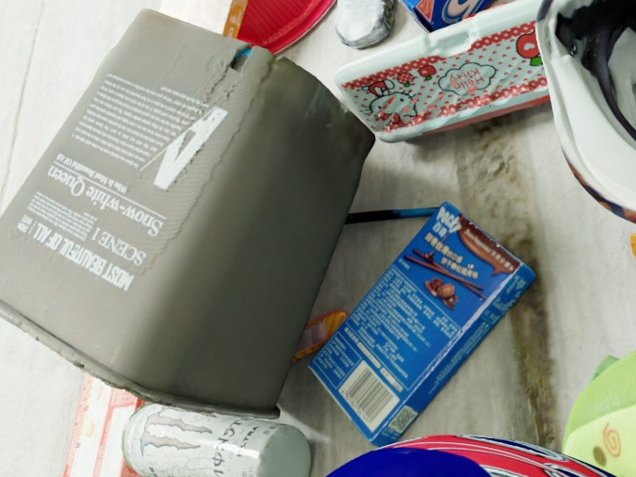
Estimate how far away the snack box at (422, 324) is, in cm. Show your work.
Edges: (495, 239), (346, 414)
Physical span ≈ 15.9 cm
Apparent span = √((495 - 346)² + (414 - 239)²) = 230 px
Focal length ≈ 860 px
Depth = focal length · physical span / apparent span = 860 · 15.9 / 230 = 59.5 cm
